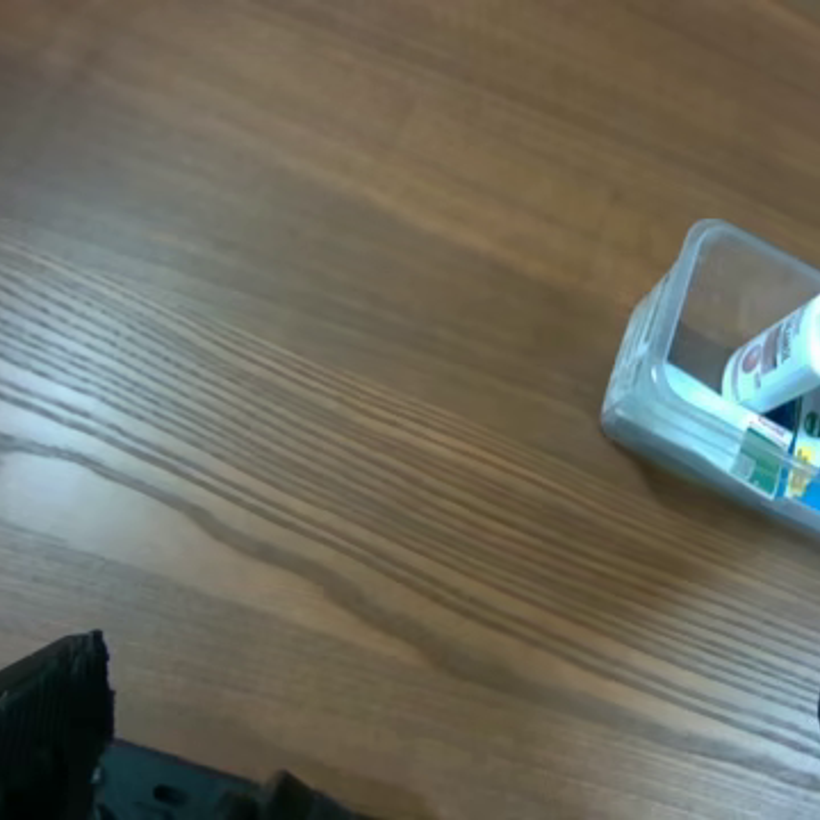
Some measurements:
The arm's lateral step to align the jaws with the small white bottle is 19.7 cm to the right.
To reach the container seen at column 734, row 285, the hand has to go right.
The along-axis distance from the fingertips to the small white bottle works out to 34.5 cm.
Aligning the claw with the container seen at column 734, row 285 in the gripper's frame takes 17.4 cm to the right and 6.9 cm down.
